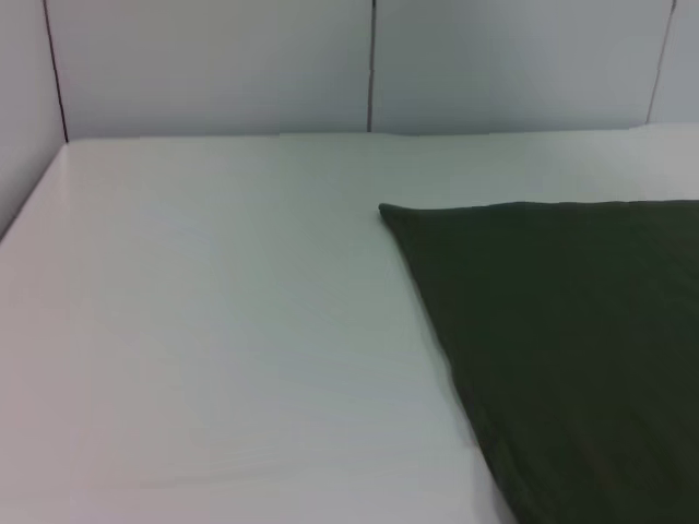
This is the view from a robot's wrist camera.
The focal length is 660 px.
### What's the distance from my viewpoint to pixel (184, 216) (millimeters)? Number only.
622

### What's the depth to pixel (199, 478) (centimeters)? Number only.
33.6

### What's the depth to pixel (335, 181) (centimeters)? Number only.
70.6

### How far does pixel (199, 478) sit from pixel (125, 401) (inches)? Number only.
3.2

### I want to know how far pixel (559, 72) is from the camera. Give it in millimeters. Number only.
855

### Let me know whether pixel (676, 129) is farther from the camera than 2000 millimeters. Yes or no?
no

